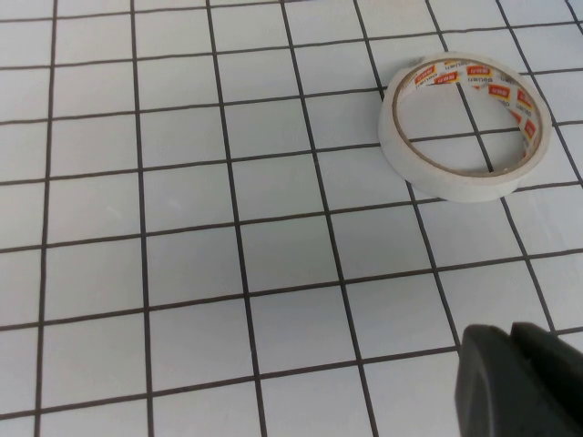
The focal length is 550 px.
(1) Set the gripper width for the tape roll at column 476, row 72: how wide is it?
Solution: Best guess: 3.9 inches.
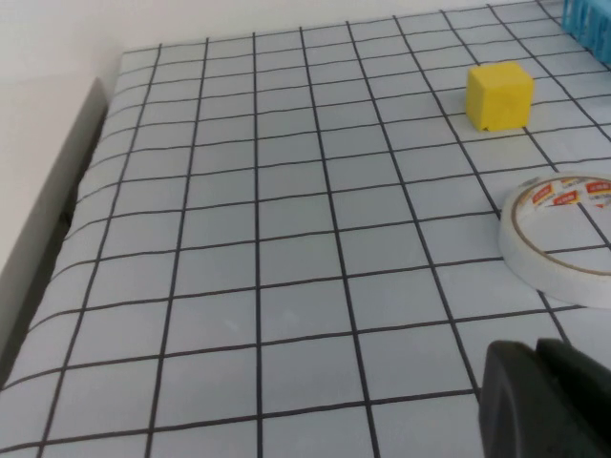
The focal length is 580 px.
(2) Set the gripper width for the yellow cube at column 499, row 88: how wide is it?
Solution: Best guess: 1.9 inches.
